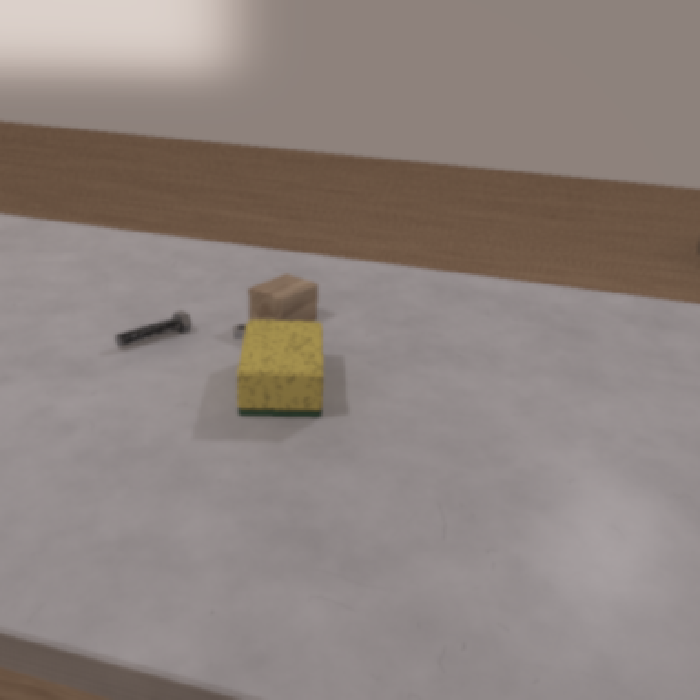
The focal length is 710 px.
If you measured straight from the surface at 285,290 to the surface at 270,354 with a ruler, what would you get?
137 mm
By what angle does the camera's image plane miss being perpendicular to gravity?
64 deg
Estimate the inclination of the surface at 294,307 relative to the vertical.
0 deg
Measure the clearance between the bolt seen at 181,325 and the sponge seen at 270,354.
77 mm
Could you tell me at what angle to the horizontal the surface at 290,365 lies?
2 deg
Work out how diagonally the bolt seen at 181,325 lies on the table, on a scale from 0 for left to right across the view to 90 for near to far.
45 deg
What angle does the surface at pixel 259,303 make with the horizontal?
89 deg
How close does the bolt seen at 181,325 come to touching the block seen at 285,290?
56 mm
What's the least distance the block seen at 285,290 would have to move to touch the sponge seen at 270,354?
47 mm
